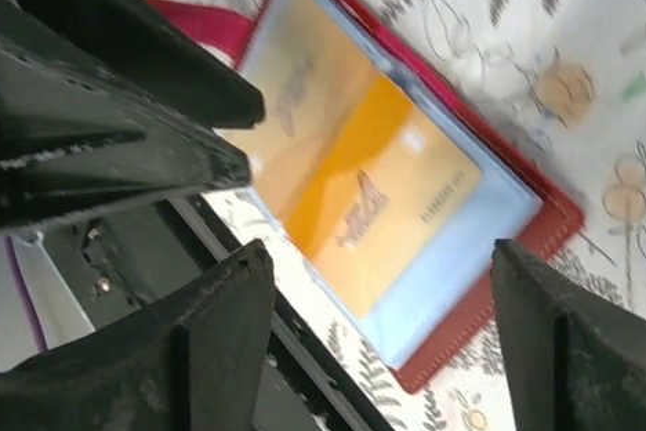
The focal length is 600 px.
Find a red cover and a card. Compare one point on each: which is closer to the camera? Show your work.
Red cover: pixel (556, 224), depth: about 19.0 cm
Card: pixel (394, 183), depth: about 21.9 cm
Depths: 19.0 < 21.9
Answer: red cover
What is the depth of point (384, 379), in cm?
25.1
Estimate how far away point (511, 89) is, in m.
0.197
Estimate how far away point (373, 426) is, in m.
0.262
